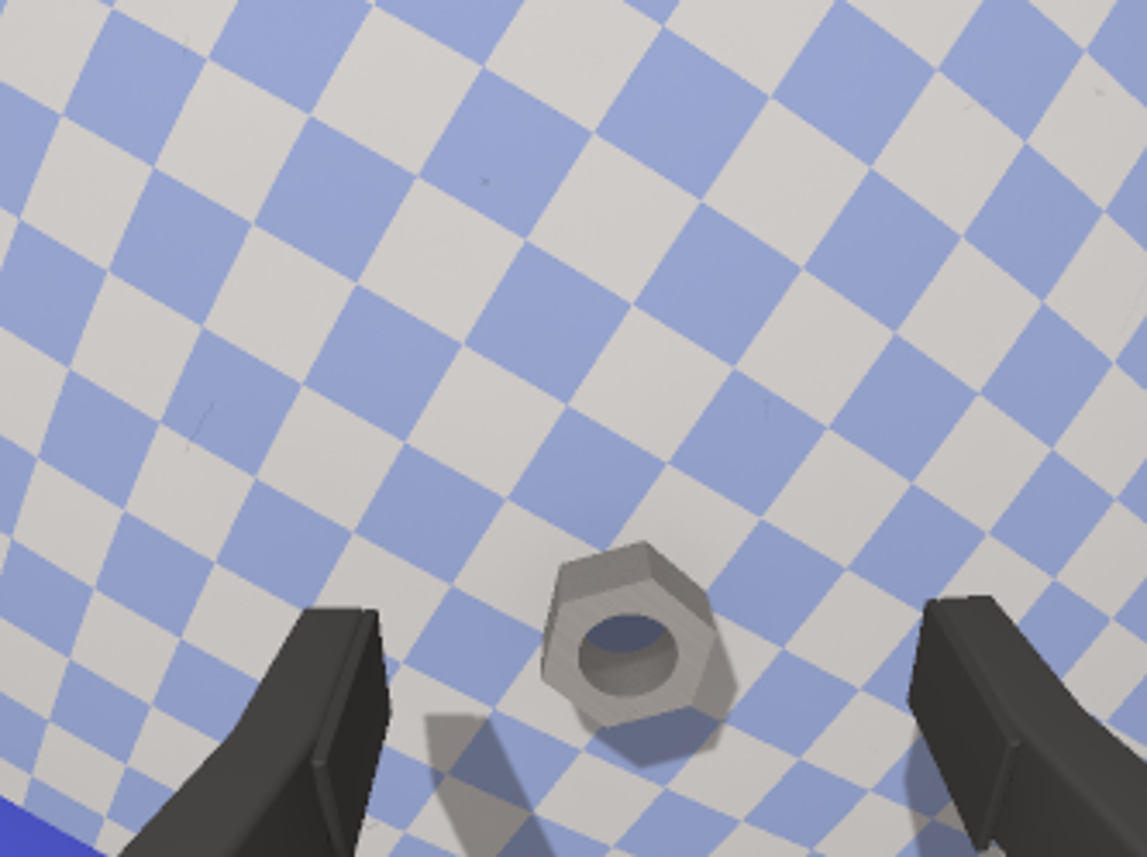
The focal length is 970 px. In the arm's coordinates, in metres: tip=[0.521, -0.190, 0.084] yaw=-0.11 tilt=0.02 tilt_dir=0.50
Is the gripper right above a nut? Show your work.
Nut: at (632, 672)
Where the gripper would land: (643, 579)
Error right in the image ≈ -0.002 m
Error up in the image ≈ -0.014 m
Image right, in the arm's axes = (cos(yaw), sin(yaw)) = (cos(-0.11), sin(-0.11)) = (0.994, -0.110)
Image up, in the arm's axes = (-sin(yaw), cos(yaw)) = (0.110, 0.994)
Move = error right * image right + error up * image up = -0.002 * (0.994, -0.110) + (-0.014) * (0.110, 0.994) = (-0.004, -0.014) m
New position = tip + move = (0.521, -0.190) + (-0.004, -0.014) = (0.517, -0.204) m
Distance to move = sqrt((-0.004)^2 + (-0.014)^2) = 0.015 m
Lined up (within 0.02 m)? 0.015 < 0.02, so yes
